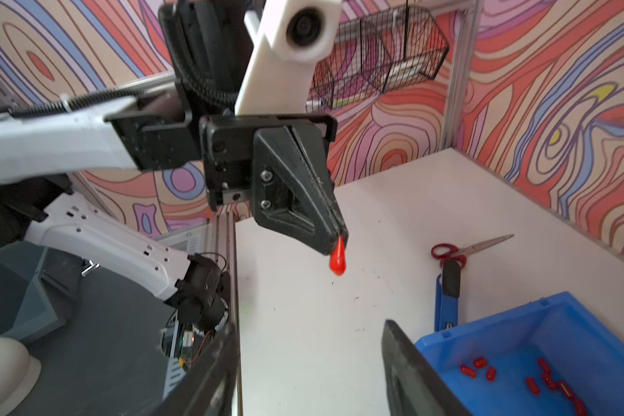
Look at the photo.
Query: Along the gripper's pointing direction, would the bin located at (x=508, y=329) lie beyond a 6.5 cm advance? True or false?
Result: True
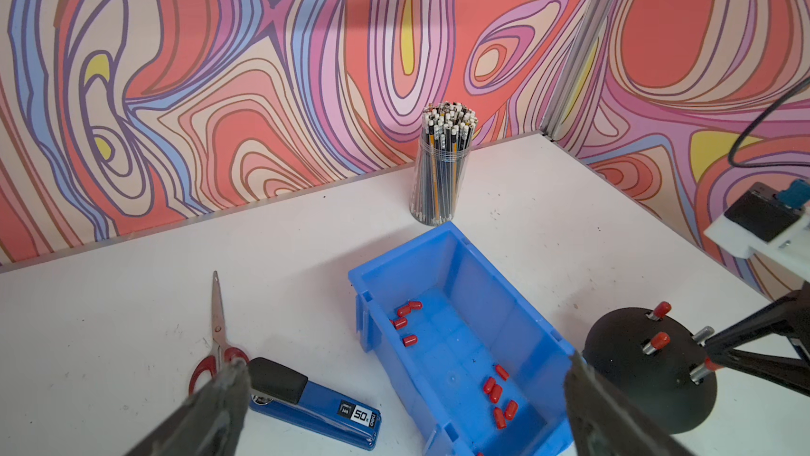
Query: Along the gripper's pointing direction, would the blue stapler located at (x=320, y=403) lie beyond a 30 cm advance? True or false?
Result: False
